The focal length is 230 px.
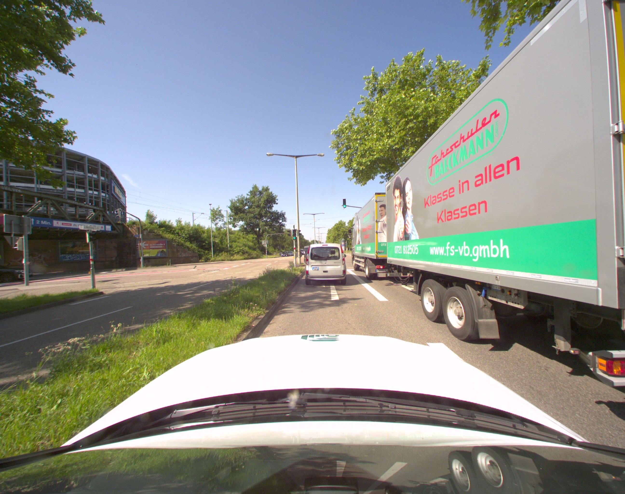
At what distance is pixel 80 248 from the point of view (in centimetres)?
3191

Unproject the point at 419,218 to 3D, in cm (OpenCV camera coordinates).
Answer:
(223, -58, 507)

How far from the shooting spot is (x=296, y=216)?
2153 centimetres

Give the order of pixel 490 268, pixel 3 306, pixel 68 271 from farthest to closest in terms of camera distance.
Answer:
1. pixel 68 271
2. pixel 3 306
3. pixel 490 268

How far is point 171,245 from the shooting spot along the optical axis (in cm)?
3784

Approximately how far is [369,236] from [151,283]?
45.8ft

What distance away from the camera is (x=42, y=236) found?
3114 centimetres

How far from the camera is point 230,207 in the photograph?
67.8 m

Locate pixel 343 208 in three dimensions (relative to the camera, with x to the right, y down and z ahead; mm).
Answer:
(2500, -3390, 21605)

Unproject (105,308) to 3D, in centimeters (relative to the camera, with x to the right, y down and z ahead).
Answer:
(-674, 199, 745)

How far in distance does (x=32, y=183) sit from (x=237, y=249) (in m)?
59.7

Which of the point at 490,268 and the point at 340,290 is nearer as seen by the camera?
the point at 490,268

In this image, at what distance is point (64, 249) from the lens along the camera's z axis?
31045mm

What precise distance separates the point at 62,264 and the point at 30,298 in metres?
31.3

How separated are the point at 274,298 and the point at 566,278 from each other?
561 cm

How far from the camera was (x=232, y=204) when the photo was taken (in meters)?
66.4

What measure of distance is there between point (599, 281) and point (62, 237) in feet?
155

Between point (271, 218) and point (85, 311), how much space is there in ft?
216

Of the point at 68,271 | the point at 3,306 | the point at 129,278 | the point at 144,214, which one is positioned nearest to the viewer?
the point at 3,306

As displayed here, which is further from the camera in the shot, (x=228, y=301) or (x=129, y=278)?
(x=129, y=278)

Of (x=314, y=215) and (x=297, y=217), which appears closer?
(x=297, y=217)

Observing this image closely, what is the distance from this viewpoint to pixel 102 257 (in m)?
33.3

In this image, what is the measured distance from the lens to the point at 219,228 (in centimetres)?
5361
